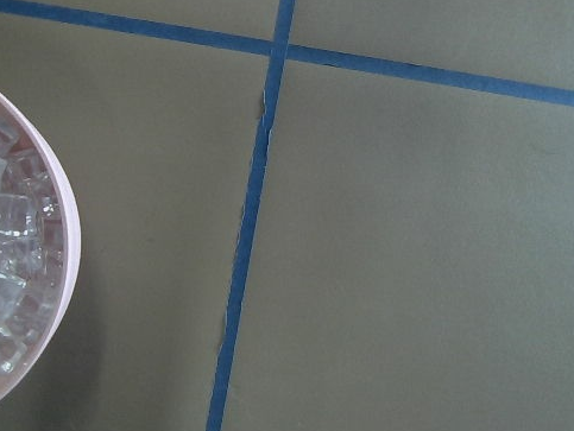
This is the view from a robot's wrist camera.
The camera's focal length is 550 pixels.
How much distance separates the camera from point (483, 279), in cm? approximately 37.1 centimeters
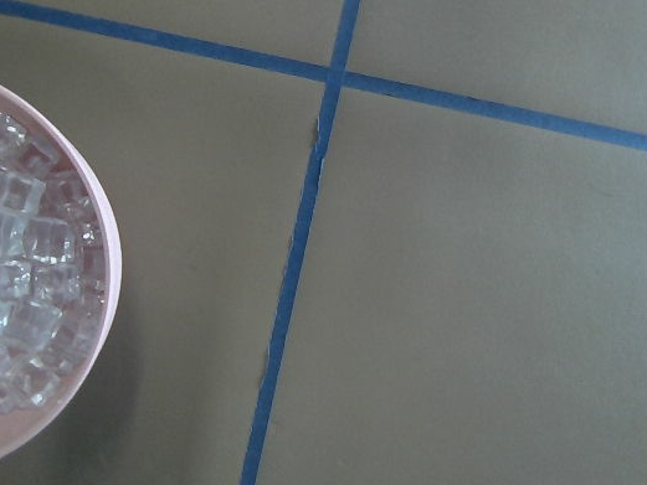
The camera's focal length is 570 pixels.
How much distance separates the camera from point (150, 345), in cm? approximately 36.8 centimeters
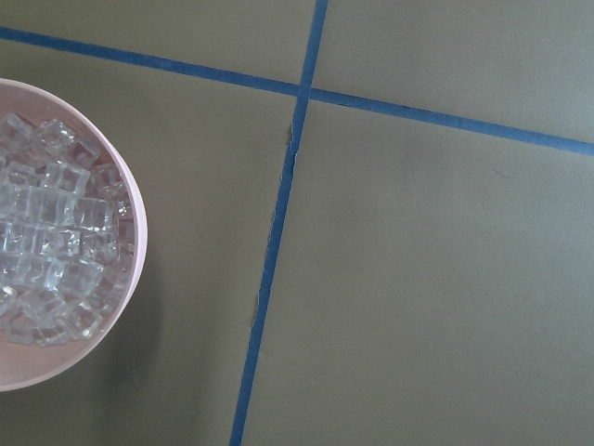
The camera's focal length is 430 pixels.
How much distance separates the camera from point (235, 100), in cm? approximately 36.8 centimeters
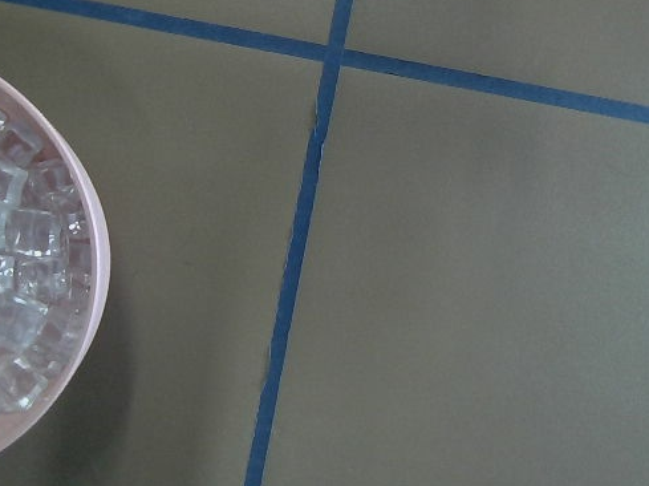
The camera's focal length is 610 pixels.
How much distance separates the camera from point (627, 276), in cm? approximately 37.2 centimeters
